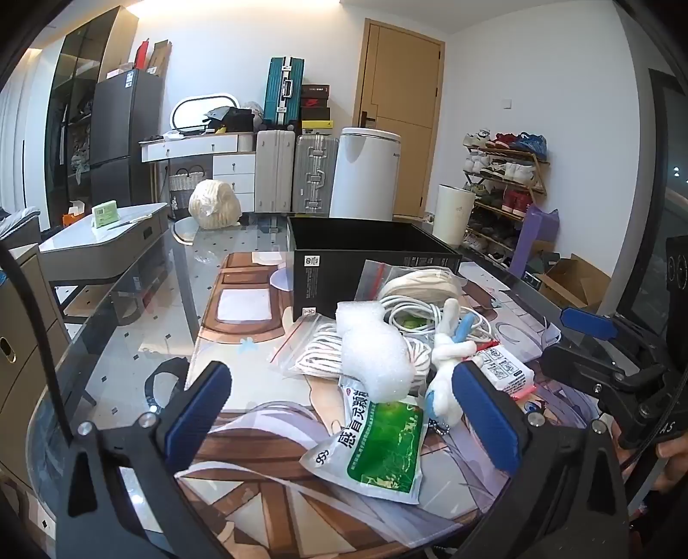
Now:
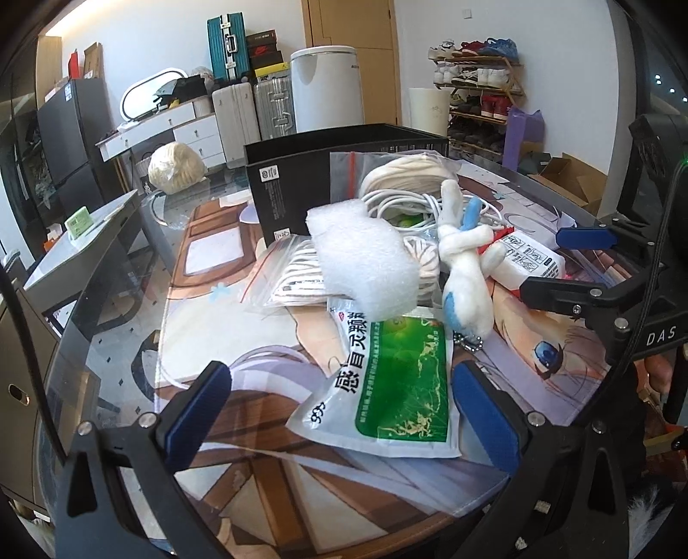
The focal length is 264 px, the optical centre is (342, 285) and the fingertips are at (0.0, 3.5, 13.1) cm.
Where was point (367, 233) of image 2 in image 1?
[382, 338]
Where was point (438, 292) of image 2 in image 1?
[424, 386]
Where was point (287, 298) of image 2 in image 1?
[308, 368]
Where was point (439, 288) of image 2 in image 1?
[425, 384]
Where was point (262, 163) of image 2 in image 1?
[308, 251]
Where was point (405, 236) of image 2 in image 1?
[408, 338]
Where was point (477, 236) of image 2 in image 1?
[463, 349]
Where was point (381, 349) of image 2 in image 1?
[374, 421]
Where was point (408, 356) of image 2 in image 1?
[392, 430]
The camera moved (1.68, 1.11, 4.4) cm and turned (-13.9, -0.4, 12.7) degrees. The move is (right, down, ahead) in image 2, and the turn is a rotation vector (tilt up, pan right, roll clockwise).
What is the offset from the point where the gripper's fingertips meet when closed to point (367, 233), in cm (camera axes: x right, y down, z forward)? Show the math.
Same point in image 1: (382, 338)
Lens distortion: small
Without the rotation = (382, 338) rotated by (13.9, 0.4, -12.7) degrees = (387, 264)
Disparity in y = 264 - 233 = 31 px
Pixels from centre = 264 - 285 = -21 px
Depth = (focal length × move down - pixels from centre × move ahead) / disparity = (264 × 1.11 - (-21) × 4.4) / 31 = (293.04 - (-92.4)) / 31 = 385.44 / 31 = 12.4 cm
Right of the camera = (x - centre x) × depth / focal length = (367 - 342) × 12.4 / 264 = 1.2 cm
Down from the camera = (y - centre y) × depth / focal length = (233 - 285) × 12.4 / 264 = -2.4 cm
Offset = (right, down, depth) - fingertips = (1.2, -2.4, 12.4) - (0.0, 3.5, 13.1) = (1.2, -5.9, -0.7) cm
Is that point where the fingertips would close? no
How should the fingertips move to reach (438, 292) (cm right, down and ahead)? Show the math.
Same point in image 1: (424, 386)
Lens distortion: small
Without the rotation = (424, 386) rotated by (13.9, 0.4, -12.7) degrees = (434, 299)
Disparity in y = 299 - 292 = 7 px, too small to triangulate
Depth ≈ 13.1 cm
Right of the camera ≈ 5.0 cm
Down from the camera ≈ 0.4 cm
Offset = (right, down, depth) - fingertips = (5.0, 0.4, 13.1) - (0.0, 3.5, 13.1) = (5.0, -3.1, 0.0) cm
Is that point where the fingertips would close? no
